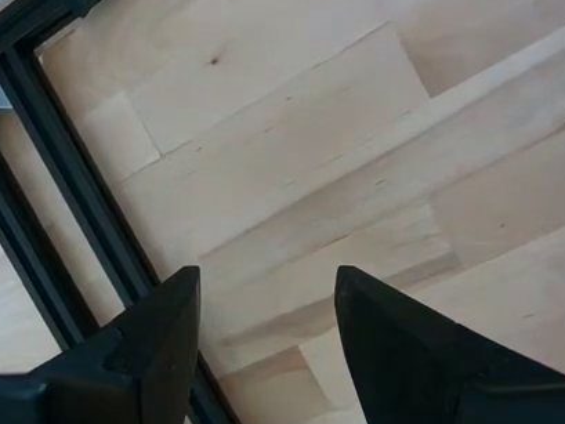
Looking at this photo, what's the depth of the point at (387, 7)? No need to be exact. The distance from the camera to the point at (387, 7) is 245 millimetres.
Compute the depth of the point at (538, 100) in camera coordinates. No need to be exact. The camera sees the point at (538, 100) at a depth of 248 millimetres.
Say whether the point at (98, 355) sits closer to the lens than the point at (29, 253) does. Yes.
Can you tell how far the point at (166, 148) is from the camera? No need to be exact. In this image, the depth of the point at (166, 148) is roughly 265 millimetres.
